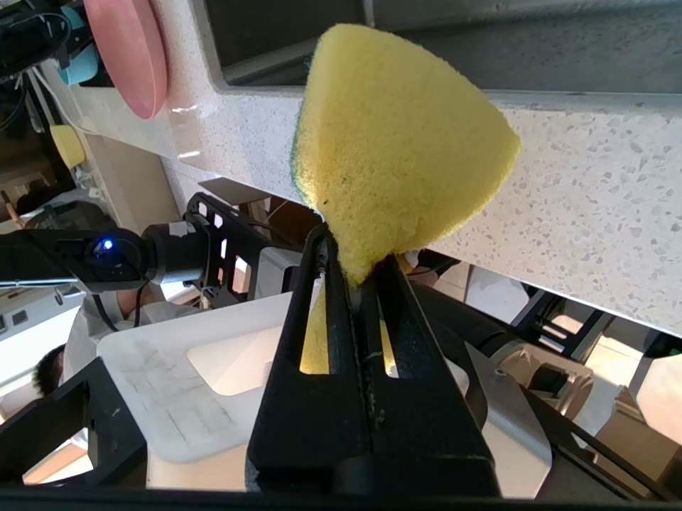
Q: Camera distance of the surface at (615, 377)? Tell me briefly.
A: Its depth is about 1146 millimeters.
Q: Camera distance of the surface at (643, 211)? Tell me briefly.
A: Its depth is about 209 millimeters.
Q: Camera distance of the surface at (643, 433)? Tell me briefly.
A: Its depth is about 1099 millimeters.
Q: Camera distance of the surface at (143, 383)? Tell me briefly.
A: Its depth is about 294 millimeters.
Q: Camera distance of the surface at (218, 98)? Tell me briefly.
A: Its depth is about 469 millimeters.
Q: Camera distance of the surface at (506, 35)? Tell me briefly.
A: Its depth is about 372 millimeters.
